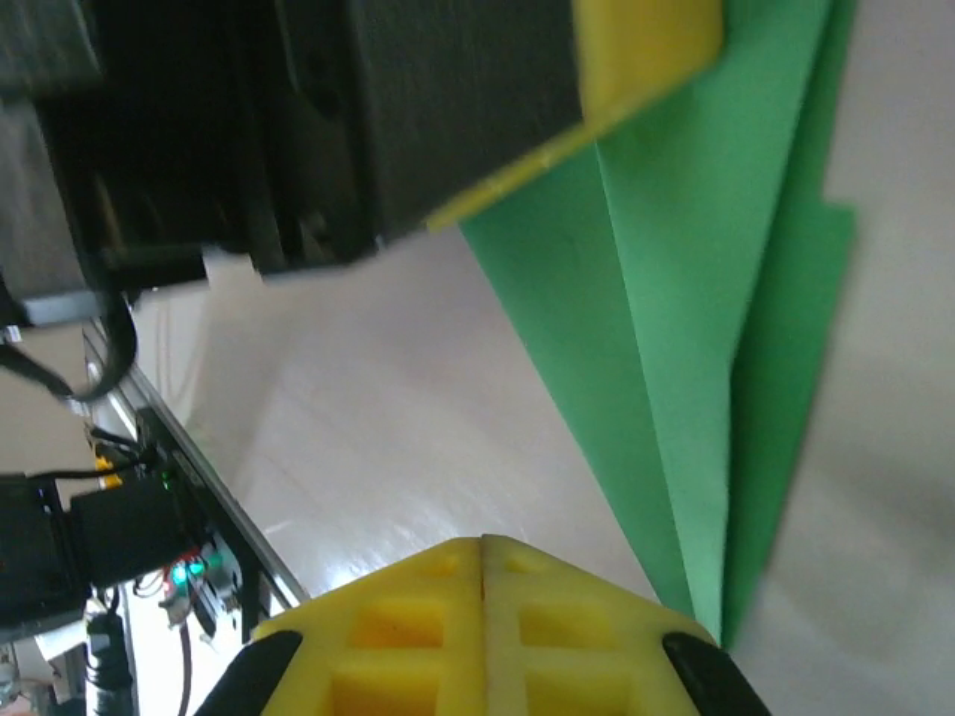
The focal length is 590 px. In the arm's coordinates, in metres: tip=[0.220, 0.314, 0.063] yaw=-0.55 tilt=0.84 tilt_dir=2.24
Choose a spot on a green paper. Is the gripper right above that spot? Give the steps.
Green paper: pixel (778, 366)
Where the gripper would land: (651, 479)
Offset right in the image ≈ 0.024 m
Offset up in the image ≈ 0.029 m
Image right, in the arm's axes = (cos(yaw), sin(yaw)) = (cos(-0.55), sin(-0.55)) = (0.853, -0.523)
Image up, in the arm's axes = (-sin(yaw), cos(yaw)) = (0.523, 0.853)
Move = offset right × image right + offset up × image up = 0.024 × (0.853, -0.523) + 0.029 × (0.523, 0.853) = (0.036, 0.012) m
Target = tip + move = (0.220, 0.314) + (0.036, 0.012) = (0.256, 0.326) m
Length of the move = √(0.036² + 0.012²) = 0.038 m
Lined up (within 0.02 m)? 0.038 ≥ 0.02, so no
